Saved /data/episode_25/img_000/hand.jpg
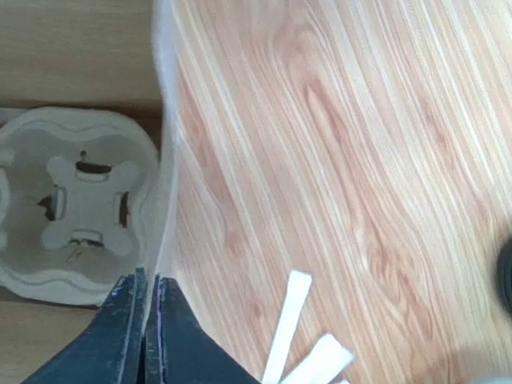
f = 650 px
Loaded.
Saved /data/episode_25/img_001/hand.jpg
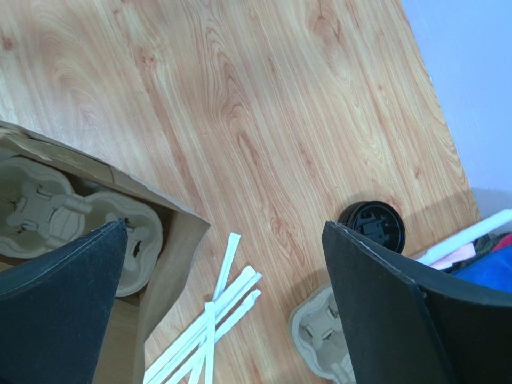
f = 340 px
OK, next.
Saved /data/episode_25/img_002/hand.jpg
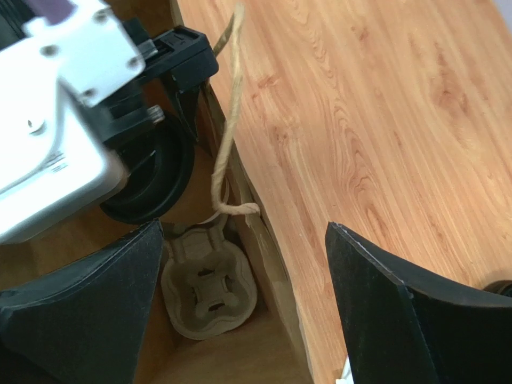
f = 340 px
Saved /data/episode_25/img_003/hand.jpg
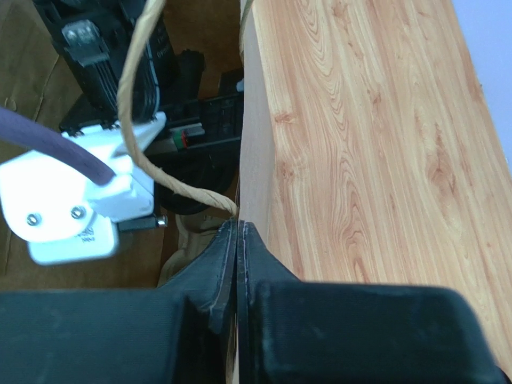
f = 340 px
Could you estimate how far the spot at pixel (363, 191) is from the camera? 54.8 centimetres
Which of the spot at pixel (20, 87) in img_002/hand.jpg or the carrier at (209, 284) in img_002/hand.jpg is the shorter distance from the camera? the spot at pixel (20, 87) in img_002/hand.jpg
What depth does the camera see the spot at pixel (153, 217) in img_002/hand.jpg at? 23.7 centimetres
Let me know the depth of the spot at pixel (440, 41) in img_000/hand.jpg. 52.8 centimetres
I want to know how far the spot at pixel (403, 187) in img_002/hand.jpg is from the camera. 51.3 centimetres
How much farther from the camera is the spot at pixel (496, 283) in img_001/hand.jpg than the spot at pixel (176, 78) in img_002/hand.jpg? 29.9 centimetres
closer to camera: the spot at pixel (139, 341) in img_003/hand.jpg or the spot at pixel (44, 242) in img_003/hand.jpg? the spot at pixel (139, 341) in img_003/hand.jpg
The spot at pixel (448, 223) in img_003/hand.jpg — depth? 57.5 centimetres
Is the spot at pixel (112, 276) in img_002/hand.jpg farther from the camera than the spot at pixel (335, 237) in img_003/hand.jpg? no
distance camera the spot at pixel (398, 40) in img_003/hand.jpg 66.1 centimetres
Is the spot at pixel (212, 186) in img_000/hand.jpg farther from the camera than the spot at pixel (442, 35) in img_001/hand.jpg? no
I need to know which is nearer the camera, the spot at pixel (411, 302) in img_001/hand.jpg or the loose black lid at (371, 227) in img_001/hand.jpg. the spot at pixel (411, 302) in img_001/hand.jpg
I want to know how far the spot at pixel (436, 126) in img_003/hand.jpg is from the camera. 62.7 centimetres
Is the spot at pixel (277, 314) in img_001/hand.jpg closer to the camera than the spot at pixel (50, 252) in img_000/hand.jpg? no
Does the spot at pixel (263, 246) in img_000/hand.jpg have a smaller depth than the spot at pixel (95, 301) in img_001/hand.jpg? no
